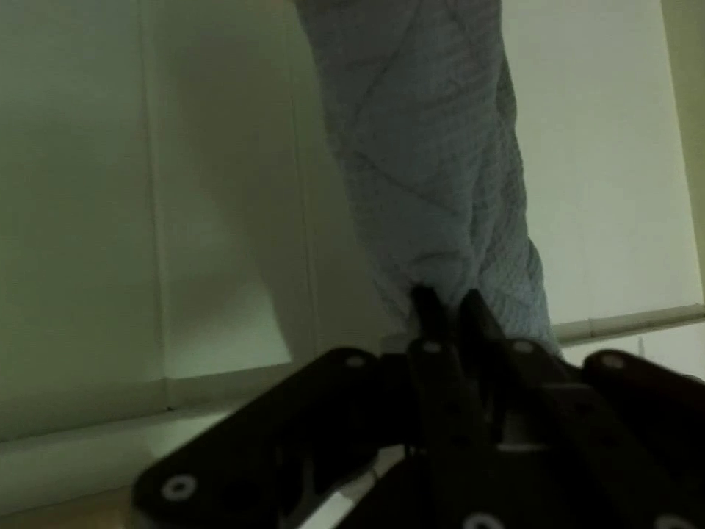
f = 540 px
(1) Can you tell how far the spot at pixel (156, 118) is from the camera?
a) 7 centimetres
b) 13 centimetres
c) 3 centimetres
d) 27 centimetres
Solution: d
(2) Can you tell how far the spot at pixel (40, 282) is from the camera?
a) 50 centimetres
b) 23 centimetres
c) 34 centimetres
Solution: b
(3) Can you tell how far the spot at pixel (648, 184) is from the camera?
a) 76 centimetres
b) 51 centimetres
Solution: b
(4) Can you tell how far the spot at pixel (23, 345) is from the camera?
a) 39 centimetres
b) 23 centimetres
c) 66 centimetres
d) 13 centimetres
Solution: b
